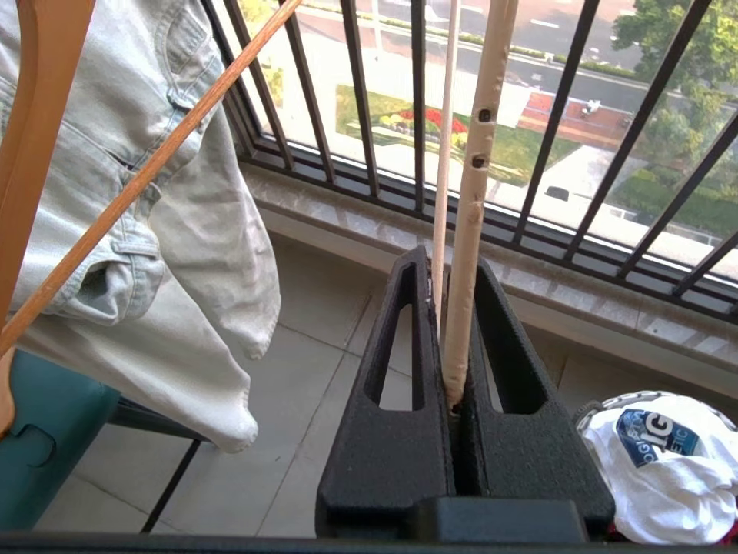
the pale denim garment at <94, 193> distance from lens	46 cm
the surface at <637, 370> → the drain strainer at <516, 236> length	can't see any drain strainer
the surface at <646, 240> distance from lens	103 cm
pixel of the white T-shirt	<669, 470>
